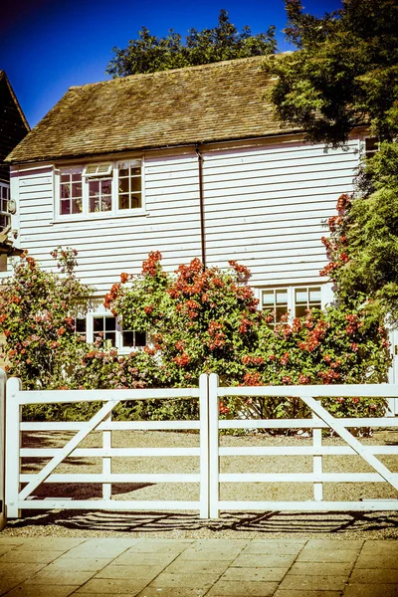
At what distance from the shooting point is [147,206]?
17891 millimetres

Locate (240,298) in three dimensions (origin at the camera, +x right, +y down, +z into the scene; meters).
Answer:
(0.83, -0.01, 16.19)

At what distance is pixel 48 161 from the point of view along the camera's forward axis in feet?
61.3

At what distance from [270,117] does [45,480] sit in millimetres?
11880

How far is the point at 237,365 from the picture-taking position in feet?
51.1

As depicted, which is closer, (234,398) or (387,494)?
(387,494)

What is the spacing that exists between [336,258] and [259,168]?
2663mm

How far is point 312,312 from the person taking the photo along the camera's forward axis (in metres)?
15.5

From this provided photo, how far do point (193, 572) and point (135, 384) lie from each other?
11.1m

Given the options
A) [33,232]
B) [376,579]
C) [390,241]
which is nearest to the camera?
[376,579]

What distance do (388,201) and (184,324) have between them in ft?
16.8

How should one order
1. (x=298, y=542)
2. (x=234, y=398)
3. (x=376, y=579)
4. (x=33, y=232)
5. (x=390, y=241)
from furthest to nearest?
(x=33, y=232) > (x=234, y=398) > (x=390, y=241) > (x=298, y=542) > (x=376, y=579)

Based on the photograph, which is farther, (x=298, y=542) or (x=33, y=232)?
(x=33, y=232)

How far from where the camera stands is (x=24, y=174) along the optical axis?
1898 cm

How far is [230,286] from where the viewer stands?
1627 cm

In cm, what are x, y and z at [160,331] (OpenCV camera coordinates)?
(-79, 69, 1659)

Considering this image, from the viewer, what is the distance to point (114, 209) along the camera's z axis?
1819cm

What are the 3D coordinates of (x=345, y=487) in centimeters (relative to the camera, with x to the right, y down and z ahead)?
(176, 226, 964)

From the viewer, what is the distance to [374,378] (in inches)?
594

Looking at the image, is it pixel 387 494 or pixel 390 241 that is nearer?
pixel 387 494

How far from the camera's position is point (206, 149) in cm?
1748

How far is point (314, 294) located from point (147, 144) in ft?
16.4

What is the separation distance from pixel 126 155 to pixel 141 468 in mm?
8799
